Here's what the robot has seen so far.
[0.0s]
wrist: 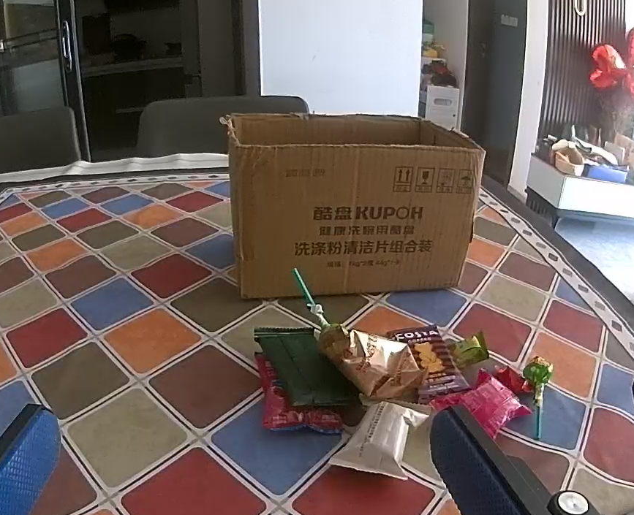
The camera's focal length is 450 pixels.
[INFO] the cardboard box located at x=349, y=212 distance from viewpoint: 0.391 meters
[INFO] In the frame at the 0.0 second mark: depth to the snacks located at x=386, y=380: 0.279 meters
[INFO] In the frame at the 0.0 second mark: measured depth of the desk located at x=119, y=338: 0.361 meters
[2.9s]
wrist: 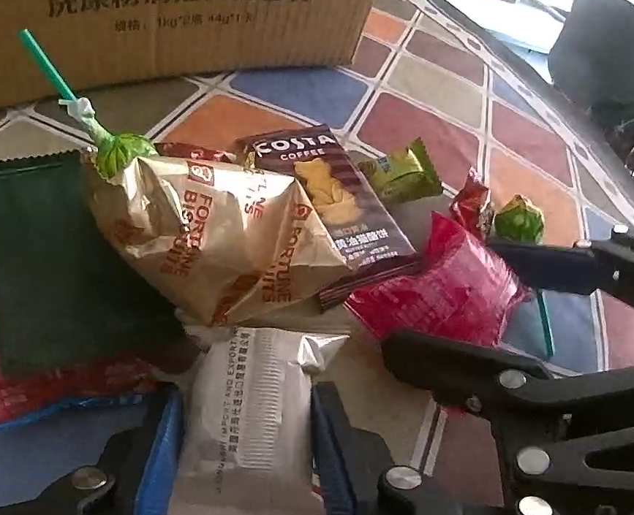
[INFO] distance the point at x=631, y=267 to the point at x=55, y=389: 0.191 meters
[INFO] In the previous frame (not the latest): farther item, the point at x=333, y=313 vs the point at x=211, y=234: the point at x=211, y=234
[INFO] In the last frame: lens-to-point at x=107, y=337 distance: 0.103 meters
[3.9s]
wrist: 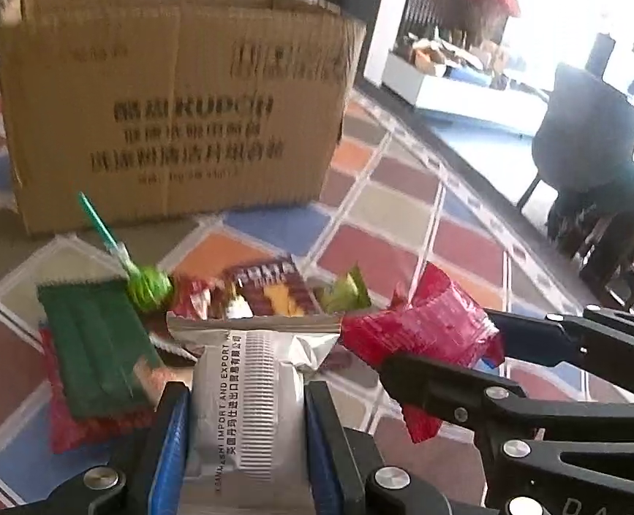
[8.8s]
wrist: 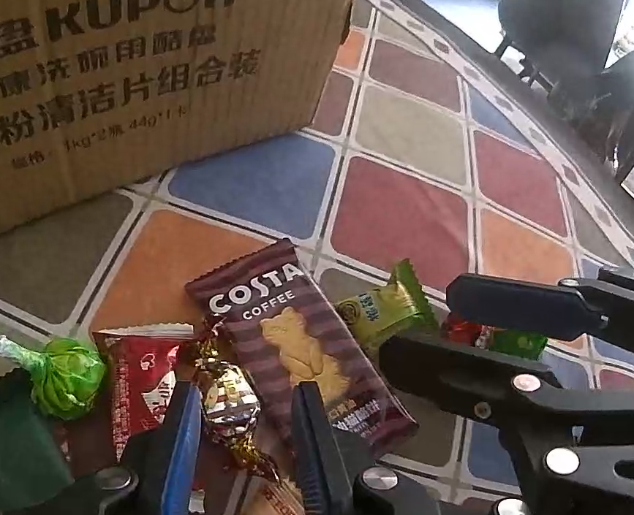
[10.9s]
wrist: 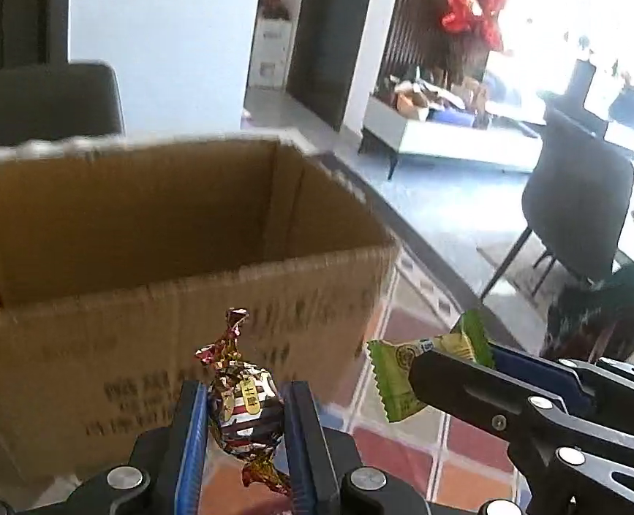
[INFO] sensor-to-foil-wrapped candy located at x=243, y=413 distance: 0.115 meters
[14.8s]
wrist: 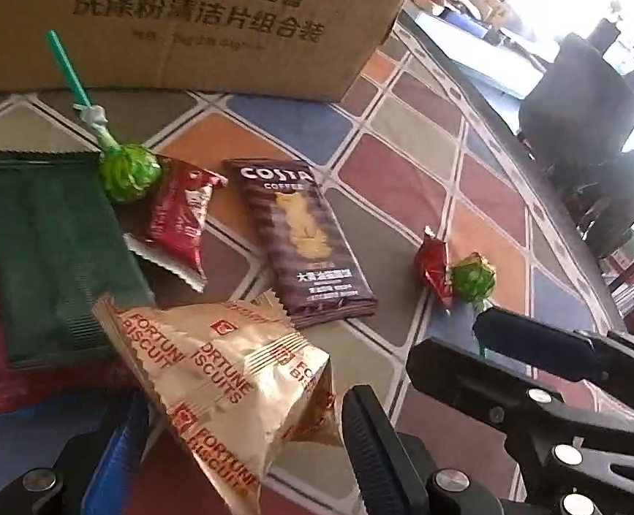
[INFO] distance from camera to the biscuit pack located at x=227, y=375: 0.108 meters
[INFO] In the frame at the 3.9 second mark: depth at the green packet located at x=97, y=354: 0.184 meters
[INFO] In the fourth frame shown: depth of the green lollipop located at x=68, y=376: 0.114 meters
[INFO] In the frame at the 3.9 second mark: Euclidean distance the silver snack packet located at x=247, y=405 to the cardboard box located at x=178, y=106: 0.203 meters
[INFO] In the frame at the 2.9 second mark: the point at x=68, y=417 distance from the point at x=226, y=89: 0.182 meters
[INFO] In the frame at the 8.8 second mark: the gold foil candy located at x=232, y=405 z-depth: 0.133 meters
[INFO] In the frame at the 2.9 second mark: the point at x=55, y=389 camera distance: 0.100 meters
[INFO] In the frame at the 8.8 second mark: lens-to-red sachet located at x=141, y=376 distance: 0.123 meters
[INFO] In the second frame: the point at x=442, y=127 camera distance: 0.257 meters
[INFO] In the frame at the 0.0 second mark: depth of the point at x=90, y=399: 0.294 meters
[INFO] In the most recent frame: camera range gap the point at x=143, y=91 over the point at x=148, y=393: 0.123 meters
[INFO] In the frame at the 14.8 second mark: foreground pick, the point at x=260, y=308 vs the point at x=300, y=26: the point at x=260, y=308
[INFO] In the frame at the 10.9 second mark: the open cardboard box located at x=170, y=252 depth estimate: 0.337 meters
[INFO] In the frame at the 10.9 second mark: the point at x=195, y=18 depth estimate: 1.232 meters
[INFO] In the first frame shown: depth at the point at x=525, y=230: 0.616 meters
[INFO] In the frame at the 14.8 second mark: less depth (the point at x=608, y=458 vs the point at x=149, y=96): the point at x=608, y=458
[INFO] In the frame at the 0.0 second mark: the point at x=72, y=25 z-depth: 1.388 meters
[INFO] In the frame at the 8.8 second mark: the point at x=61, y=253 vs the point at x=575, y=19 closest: the point at x=61, y=253
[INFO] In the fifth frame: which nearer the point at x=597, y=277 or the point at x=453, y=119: the point at x=597, y=277
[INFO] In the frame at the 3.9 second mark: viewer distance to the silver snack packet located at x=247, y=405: 0.107 meters
